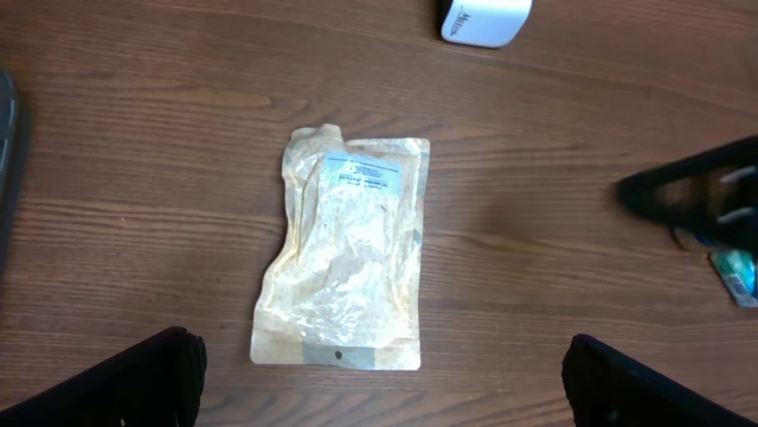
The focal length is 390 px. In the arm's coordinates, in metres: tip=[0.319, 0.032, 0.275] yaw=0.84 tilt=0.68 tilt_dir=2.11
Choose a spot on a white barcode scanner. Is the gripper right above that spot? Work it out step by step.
White barcode scanner: at (482, 23)
Spot straight below the gripper: (311, 304)
Error right in the image ≈ 0.168 m
Error up in the image ≈ 0.298 m
Image right, in the arm's axes = (cos(yaw), sin(yaw)) = (cos(0.84), sin(0.84)) = (0.667, 0.745)
Image up, in the arm's axes = (-sin(yaw), cos(yaw)) = (-0.745, 0.667)
Move = error right × image right + error up × image up = 0.168 × (0.667, 0.745) + 0.298 × (-0.745, 0.667) = (-0.110, 0.324) m
Target = tip + move = (0.319, 0.032) + (-0.110, 0.324) = (0.209, 0.356) m
Distance to move = √((-0.110)² + 0.324²) = 0.342 m
Lined up (within 0.02 m)? 0.342 ≥ 0.02, so no
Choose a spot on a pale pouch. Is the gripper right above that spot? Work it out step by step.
Pale pouch: at (335, 318)
Spot straight below the gripper: (311, 304)
Error right in the image ≈ 0.023 m
Error up in the image ≈ -0.013 m
Image right, in the arm's axes = (cos(yaw), sin(yaw)) = (cos(0.84), sin(0.84)) = (0.667, 0.745)
Image up, in the arm's axes = (-sin(yaw), cos(yaw)) = (-0.745, 0.667)
Move = error right × image right + error up × image up = 0.023 × (0.667, 0.745) + (-0.013) × (-0.745, 0.667) = (0.025, 0.008) m
Target = tip + move = (0.319, 0.032) + (0.025, 0.008) = (0.344, 0.040) m
Distance to move = √(0.025² + 0.008²) = 0.026 m
Lined up (within 0.02 m)? 0.026 ≥ 0.02, so no
